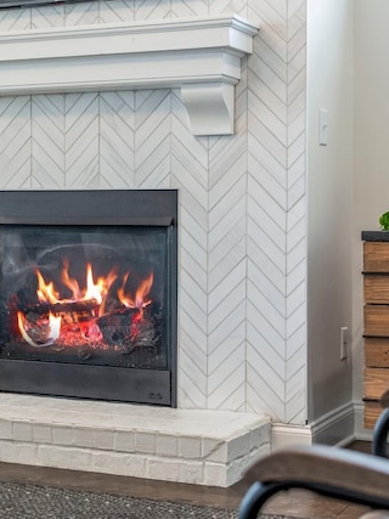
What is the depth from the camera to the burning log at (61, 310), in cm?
390.0
